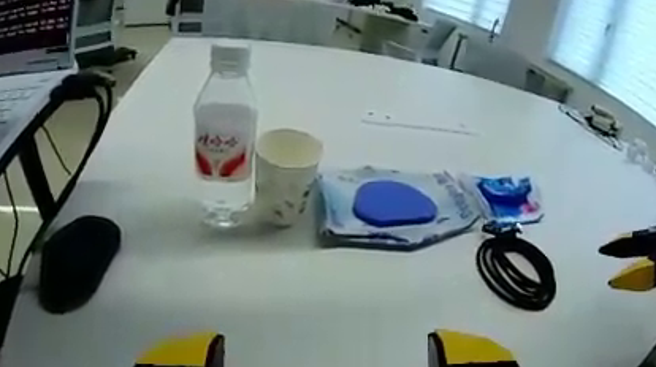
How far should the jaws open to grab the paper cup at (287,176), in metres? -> Approx. 0.053 m
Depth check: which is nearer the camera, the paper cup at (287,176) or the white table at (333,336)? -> The white table
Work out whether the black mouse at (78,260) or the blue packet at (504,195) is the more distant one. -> The blue packet
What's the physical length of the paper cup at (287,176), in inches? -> Approx. 3.7 in
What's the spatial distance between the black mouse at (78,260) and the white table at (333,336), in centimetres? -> Approx. 22.2 cm
